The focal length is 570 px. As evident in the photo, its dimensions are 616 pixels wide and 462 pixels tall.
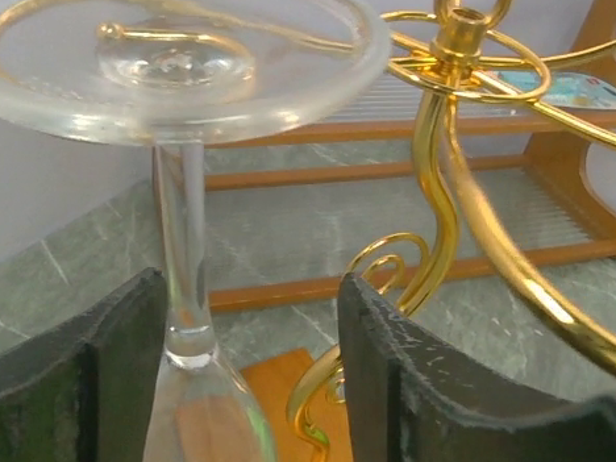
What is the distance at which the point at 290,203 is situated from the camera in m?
0.624

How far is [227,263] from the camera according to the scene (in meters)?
0.537

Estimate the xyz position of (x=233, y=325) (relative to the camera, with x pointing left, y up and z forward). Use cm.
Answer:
(6.4, -8.0, 48.1)

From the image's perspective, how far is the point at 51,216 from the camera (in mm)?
525

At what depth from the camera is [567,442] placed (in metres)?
0.044

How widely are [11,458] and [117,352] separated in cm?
4.2

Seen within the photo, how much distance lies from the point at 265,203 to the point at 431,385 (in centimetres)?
54.2

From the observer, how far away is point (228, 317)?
0.486 metres

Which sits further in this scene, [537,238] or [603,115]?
[537,238]

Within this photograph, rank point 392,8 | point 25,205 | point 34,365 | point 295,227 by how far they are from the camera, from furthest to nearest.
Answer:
point 392,8, point 295,227, point 25,205, point 34,365

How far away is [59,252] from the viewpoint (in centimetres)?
51.5

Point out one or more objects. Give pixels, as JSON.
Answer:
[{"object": "wine glass", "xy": [167, 57]}]

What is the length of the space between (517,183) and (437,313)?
28.0cm

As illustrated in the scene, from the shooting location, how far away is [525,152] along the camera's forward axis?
0.743 m

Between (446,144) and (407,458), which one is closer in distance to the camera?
(407,458)

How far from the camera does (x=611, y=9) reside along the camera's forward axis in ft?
2.005

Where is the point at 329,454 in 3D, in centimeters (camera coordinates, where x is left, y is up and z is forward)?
(-1.4, -15.0, 38.6)

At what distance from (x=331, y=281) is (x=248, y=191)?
0.167 meters
